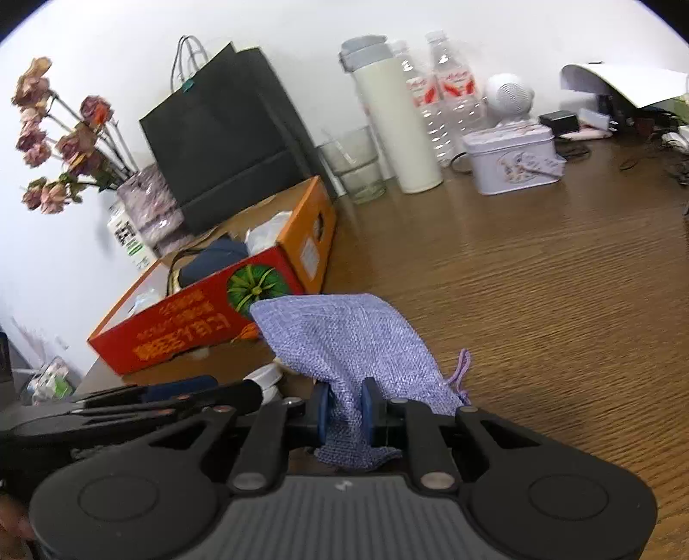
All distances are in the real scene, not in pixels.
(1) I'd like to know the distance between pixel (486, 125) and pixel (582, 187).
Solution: 23.9 cm.
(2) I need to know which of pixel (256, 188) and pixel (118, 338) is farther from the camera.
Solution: Pixel (256, 188).
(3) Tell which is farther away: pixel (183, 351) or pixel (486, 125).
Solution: Pixel (486, 125).
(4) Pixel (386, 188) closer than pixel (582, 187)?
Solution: No.
